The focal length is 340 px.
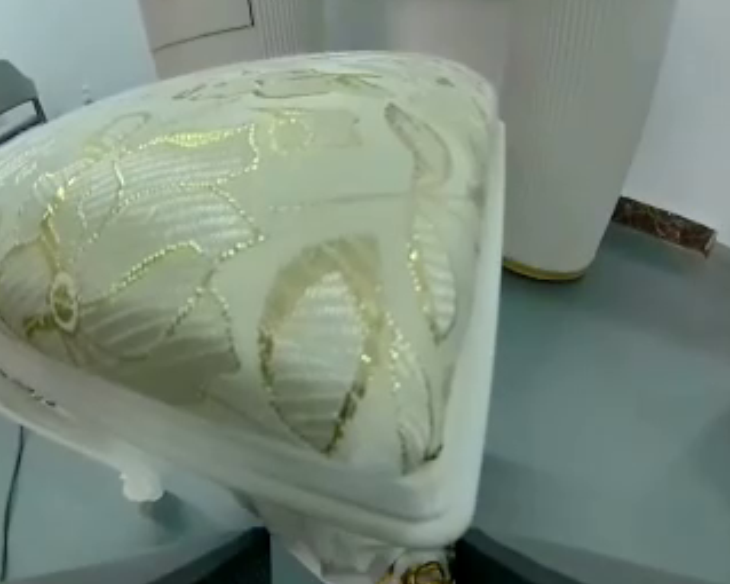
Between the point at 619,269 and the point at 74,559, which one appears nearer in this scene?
the point at 74,559

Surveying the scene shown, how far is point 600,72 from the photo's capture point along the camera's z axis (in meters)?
0.443

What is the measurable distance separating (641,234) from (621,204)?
0.346 feet

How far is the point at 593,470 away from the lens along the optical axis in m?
0.388

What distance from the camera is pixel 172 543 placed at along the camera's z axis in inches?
13.02

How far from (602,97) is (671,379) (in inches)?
19.70

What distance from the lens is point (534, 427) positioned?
1.476 feet

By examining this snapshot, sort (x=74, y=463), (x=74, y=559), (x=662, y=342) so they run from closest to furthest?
(x=74, y=559) < (x=74, y=463) < (x=662, y=342)

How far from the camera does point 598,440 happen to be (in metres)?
0.423

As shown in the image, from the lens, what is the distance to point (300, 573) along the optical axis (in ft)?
1.007

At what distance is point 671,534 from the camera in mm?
298

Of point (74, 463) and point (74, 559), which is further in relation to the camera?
point (74, 463)

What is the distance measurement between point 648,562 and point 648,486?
112 mm

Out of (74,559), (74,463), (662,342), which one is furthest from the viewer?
(662,342)

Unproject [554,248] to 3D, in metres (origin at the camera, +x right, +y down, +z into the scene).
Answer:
(0.379, -0.098, 0.652)

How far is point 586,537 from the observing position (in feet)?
1.052

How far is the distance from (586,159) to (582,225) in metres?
0.138

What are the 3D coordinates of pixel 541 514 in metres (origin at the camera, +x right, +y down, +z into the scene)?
(0.229, 0.277, 0.353)

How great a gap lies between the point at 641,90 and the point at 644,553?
0.693 metres

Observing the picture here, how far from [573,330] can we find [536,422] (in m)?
0.230

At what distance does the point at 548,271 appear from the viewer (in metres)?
0.682

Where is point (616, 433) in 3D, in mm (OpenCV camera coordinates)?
(390, 203, 427)
